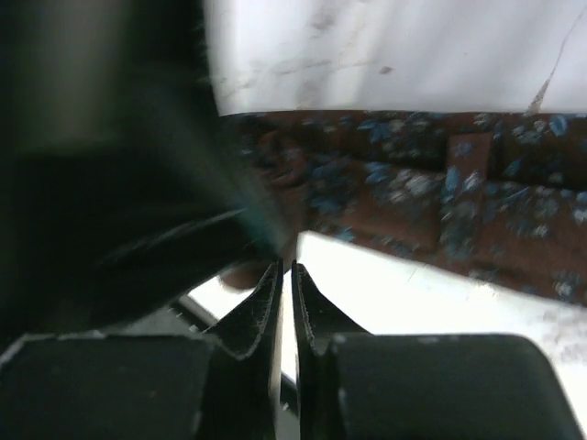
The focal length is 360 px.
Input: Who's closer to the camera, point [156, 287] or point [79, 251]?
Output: Looks like point [79, 251].
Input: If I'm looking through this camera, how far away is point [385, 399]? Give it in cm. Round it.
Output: It's about 3 cm away.
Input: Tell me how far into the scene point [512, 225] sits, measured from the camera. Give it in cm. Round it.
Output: Maybe 12 cm.
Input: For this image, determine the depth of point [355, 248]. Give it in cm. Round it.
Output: Around 18 cm.
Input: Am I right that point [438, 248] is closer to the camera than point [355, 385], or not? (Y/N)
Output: N
